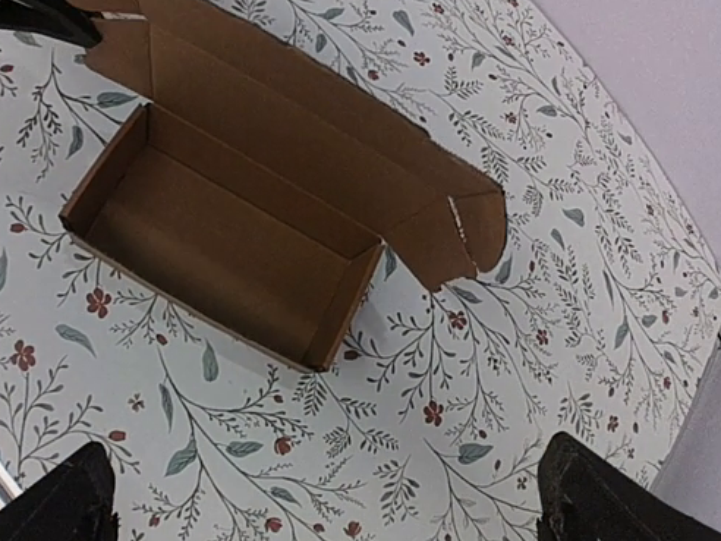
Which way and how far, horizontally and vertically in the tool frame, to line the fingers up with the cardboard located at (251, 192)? left 46mm, down 39mm
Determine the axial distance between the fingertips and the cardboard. 247mm
